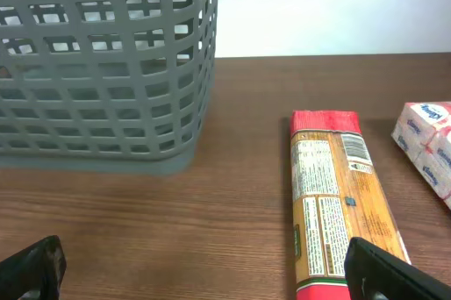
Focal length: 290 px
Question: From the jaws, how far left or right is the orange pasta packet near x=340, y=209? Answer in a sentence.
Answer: To be in line with the orange pasta packet near x=340, y=209, the fingertips should slide 4.6 in right.

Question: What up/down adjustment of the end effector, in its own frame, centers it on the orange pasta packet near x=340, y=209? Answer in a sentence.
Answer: The TCP, moving up or down in the gripper frame to center on the orange pasta packet near x=340, y=209, needs to go 3.2 in down.

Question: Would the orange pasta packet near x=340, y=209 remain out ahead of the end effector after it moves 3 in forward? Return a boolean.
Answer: True

